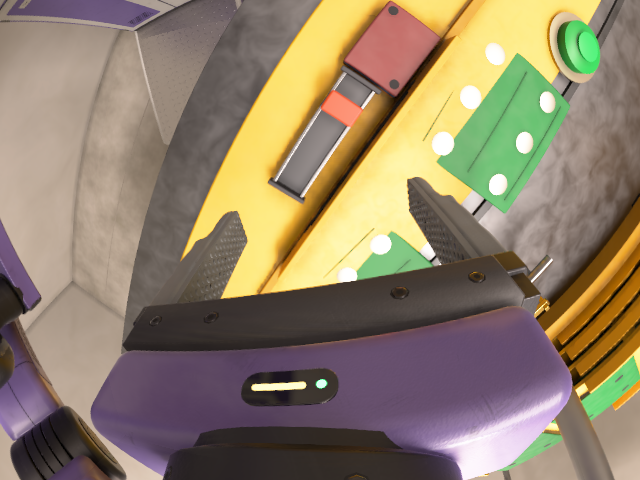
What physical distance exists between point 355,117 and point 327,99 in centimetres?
4.9

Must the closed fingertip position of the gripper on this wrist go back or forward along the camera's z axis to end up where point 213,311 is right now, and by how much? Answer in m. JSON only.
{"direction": "back", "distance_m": 0.109}

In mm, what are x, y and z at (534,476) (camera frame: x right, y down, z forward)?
(1635, 1803, 1224)

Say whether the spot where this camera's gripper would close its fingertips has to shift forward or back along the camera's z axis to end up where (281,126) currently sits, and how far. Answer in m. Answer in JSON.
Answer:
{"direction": "forward", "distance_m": 0.276}

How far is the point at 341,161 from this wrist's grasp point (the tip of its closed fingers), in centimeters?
32.4

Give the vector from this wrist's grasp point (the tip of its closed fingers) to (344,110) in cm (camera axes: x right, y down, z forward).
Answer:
(3.3, -16.9, 20.5)

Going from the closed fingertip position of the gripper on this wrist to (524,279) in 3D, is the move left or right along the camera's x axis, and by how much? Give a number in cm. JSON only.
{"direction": "right", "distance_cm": 6.1}

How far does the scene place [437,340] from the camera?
0.052 meters

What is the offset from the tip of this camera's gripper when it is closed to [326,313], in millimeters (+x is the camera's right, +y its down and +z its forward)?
(-1, 36, -118)

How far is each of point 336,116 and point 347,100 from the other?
29mm

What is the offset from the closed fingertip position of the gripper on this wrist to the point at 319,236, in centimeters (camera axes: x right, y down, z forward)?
(-0.3, 1.2, 37.4)

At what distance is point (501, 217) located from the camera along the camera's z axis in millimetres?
527

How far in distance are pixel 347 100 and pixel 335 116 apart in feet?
0.098

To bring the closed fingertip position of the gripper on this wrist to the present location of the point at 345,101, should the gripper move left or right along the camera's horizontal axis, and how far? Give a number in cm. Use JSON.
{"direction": "right", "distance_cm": 3.5}

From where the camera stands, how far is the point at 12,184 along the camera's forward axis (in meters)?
0.831

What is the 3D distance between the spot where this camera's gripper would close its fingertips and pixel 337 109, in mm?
267

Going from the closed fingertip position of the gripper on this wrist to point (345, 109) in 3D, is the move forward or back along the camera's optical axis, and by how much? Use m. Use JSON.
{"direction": "forward", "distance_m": 0.204}

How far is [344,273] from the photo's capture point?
0.594 meters

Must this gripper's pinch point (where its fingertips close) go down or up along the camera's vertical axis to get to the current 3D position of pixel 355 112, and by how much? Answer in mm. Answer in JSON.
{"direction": "up", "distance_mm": 166}

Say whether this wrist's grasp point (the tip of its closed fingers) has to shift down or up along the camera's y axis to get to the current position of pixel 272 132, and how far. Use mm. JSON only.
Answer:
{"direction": "up", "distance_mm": 165}
